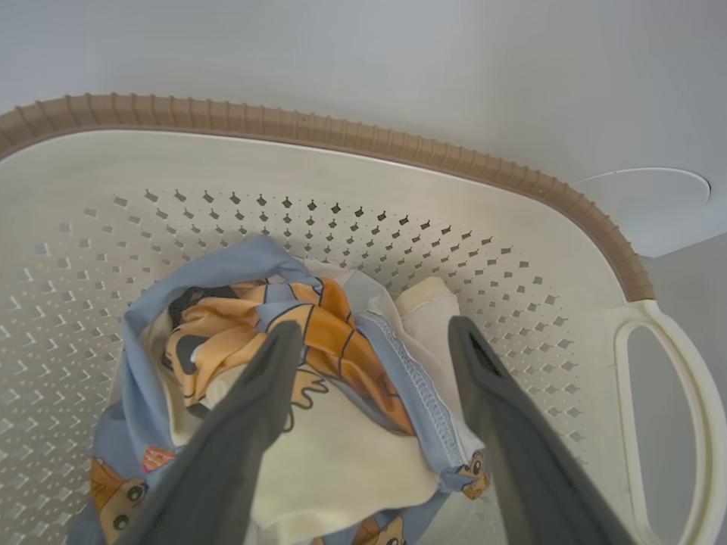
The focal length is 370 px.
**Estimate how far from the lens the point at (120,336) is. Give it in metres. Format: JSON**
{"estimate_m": 0.192}

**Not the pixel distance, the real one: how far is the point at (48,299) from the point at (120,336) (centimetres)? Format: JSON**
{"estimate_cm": 4.1}

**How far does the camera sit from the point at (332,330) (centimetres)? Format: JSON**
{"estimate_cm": 16.7}

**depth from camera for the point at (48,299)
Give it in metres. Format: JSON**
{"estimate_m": 0.157}

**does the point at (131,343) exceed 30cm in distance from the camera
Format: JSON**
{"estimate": false}

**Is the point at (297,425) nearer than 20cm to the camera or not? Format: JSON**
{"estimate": true}

